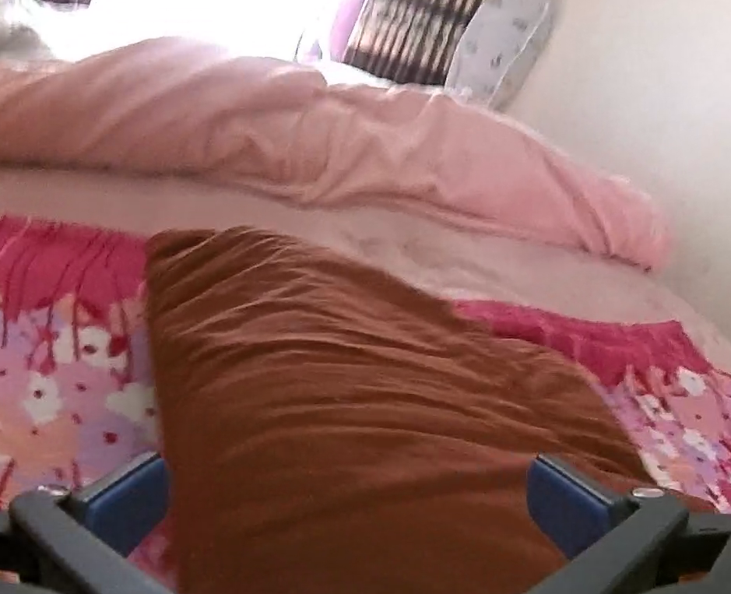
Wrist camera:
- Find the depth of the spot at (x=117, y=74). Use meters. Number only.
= 0.628
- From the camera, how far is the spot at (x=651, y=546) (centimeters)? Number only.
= 7.4
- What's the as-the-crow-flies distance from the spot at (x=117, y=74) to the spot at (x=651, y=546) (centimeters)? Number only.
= 72.2
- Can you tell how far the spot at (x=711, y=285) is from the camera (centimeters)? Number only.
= 149.1
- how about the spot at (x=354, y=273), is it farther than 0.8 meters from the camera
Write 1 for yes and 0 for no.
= 0
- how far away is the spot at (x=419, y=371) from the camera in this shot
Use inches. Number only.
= 11.4
